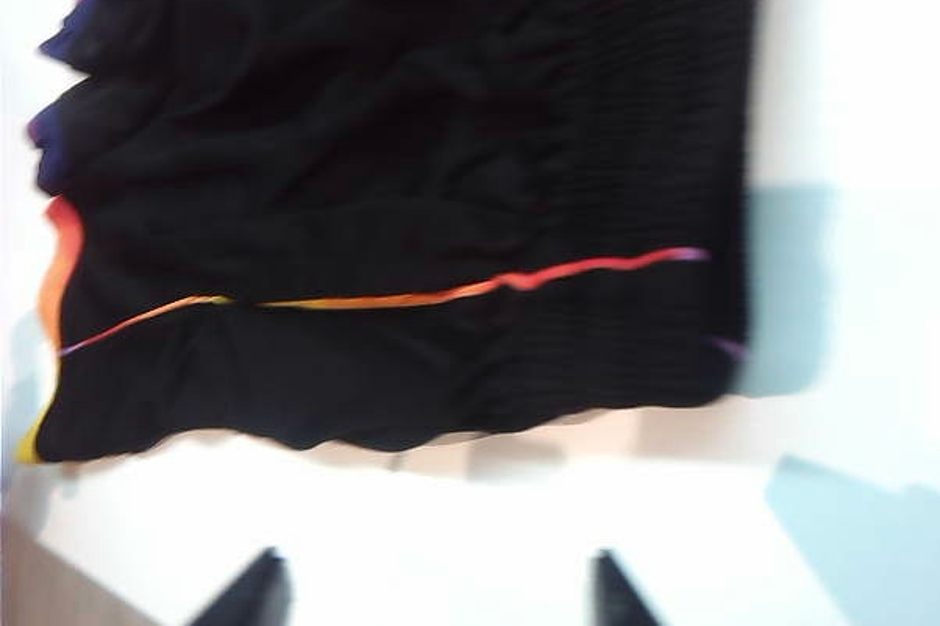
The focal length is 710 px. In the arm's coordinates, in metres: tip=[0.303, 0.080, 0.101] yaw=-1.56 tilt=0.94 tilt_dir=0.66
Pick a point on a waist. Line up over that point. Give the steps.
Waist: at (656, 161)
Going straight down, the gripper lands at: (696, 514)
Offset right in the image ≈ 0.006 m (as if seen from straight overhead; perspective puts the point's pixel left of the landing spot)
Offset up in the image ≈ 0.071 m
Image right, in the arm's axes = (cos(yaw), sin(yaw)) = (cos(-1.56), sin(-1.56)) = (0.011, -1.000)
Image up, in the arm's axes = (-sin(yaw), cos(yaw)) = (1.000, 0.011)
Move = offset right × image right + offset up × image up = 0.006 × (0.011, -1.000) + 0.071 × (1.000, 0.011) = (0.071, -0.005) m
New position = tip + move = (0.303, 0.080) + (0.071, -0.005) = (0.374, 0.075) m
Distance to move = √(0.071² + (-0.005)²) = 0.071 m
Lined up to begin with (within 0.02 m)? 0.071 ≥ 0.02, so no
